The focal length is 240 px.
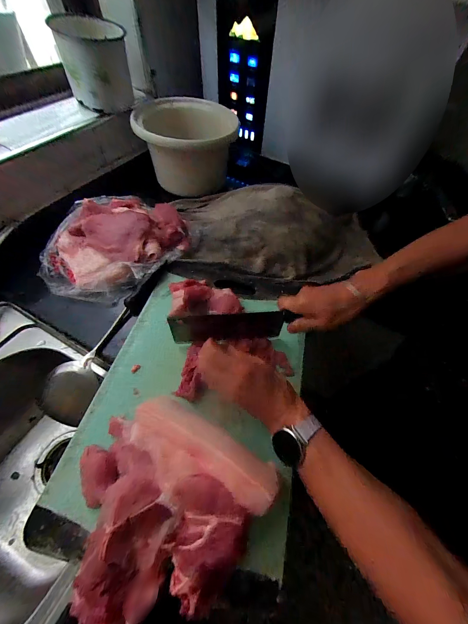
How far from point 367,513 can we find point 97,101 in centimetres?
81.9

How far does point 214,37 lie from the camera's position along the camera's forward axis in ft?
1.856

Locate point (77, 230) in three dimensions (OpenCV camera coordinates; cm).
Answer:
(-30.5, -16.6, 48.8)

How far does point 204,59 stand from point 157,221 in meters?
0.535

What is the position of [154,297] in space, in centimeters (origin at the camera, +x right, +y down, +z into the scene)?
(-14.7, -3.1, 46.9)

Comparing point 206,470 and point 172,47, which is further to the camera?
point 172,47

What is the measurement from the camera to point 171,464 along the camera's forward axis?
0.275 metres

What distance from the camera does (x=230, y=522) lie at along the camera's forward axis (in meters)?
0.252

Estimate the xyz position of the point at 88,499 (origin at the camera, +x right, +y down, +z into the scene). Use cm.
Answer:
(-17.1, 22.1, 31.8)

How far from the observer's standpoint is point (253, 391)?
300 mm

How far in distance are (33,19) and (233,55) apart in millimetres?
483

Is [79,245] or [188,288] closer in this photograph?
[188,288]

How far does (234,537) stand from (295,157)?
86.5 centimetres

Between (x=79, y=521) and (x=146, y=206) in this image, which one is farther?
(x=146, y=206)

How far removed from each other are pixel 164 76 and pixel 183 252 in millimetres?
638

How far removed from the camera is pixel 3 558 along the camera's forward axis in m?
0.455

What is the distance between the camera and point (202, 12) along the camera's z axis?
0.513m

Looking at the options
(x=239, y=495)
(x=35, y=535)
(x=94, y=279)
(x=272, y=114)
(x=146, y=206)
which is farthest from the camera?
(x=272, y=114)

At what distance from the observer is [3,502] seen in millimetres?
490

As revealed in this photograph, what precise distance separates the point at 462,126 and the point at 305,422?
0.870 metres

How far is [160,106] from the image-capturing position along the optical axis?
0.599 meters

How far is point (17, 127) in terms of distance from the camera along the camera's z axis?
0.484m

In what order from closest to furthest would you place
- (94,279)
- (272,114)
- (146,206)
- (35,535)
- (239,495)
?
1. (239,495)
2. (35,535)
3. (94,279)
4. (146,206)
5. (272,114)
